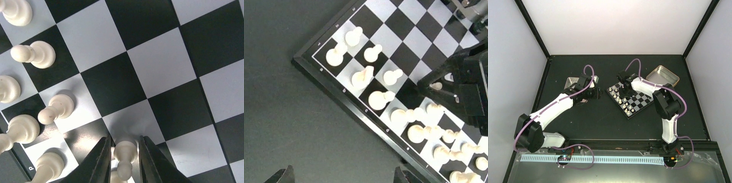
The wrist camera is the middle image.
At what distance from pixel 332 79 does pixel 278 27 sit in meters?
0.081

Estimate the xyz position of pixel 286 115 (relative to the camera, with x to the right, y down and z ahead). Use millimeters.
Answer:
(-80, 24, 224)

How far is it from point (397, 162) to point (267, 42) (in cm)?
19.2

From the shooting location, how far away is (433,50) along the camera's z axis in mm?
304

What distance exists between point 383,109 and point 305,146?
9.0cm

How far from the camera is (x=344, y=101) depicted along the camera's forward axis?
0.238 metres

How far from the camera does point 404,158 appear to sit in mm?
254

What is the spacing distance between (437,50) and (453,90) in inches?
2.81

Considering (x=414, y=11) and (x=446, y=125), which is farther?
(x=414, y=11)

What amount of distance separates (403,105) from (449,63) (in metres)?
0.074

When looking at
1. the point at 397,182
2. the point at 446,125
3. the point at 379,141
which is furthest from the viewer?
the point at 446,125

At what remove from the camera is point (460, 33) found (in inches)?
13.03

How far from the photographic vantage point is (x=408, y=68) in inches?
11.02

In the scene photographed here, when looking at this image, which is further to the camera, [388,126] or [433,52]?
[433,52]

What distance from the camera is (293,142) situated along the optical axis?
0.221 m

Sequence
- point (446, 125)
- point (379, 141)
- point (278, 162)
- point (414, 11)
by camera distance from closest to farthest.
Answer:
point (278, 162) → point (379, 141) → point (446, 125) → point (414, 11)

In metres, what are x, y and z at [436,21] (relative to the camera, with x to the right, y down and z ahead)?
(0.092, -0.092, 0.317)

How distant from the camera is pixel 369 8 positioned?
10.91 inches

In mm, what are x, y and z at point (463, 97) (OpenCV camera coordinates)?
(78, 5, 193)

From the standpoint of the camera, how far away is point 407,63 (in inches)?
11.05

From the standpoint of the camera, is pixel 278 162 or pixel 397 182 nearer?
pixel 397 182

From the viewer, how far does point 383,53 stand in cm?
27.0

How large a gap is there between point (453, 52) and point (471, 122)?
0.466 ft
